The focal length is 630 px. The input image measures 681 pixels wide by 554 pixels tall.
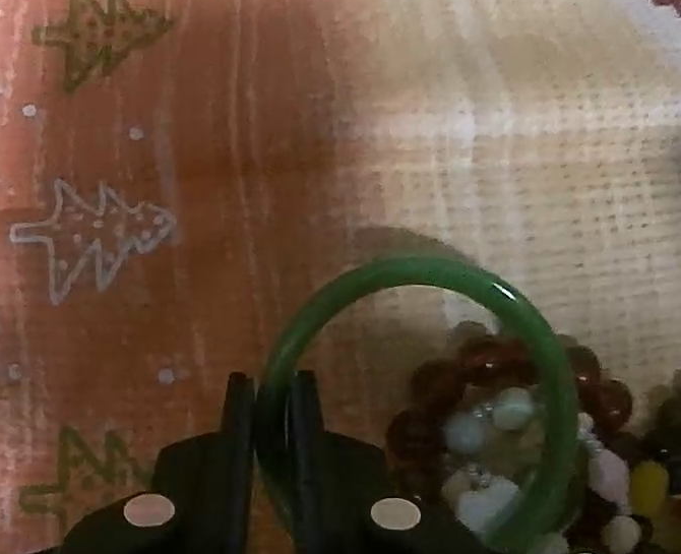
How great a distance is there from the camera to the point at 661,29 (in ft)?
0.567

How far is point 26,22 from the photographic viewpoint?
0.525 ft

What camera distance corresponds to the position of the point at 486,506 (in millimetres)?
135

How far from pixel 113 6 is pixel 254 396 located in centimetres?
12.5

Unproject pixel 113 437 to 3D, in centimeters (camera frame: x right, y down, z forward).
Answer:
(-5.2, 3.8, 13.5)

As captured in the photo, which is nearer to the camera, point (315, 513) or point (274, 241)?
point (315, 513)

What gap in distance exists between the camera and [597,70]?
0.546ft

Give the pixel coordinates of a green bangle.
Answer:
(400, 271)

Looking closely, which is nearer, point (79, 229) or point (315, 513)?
point (315, 513)

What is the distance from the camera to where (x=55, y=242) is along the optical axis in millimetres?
145

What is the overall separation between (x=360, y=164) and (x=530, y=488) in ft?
0.292

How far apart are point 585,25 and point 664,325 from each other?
0.092 metres

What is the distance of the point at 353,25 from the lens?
6.59 inches

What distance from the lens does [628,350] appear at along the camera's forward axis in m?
0.152

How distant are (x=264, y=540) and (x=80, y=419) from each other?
0.051 metres

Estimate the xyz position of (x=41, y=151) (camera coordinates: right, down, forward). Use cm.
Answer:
(-7.9, -3.3, 15.1)

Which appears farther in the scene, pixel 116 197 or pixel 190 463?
pixel 116 197

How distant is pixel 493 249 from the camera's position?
155 mm
